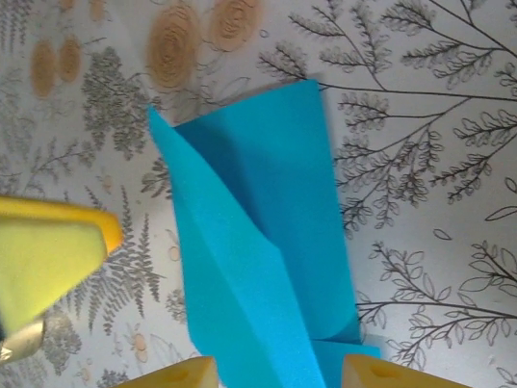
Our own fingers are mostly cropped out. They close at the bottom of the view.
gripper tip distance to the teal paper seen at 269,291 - 2.4 in
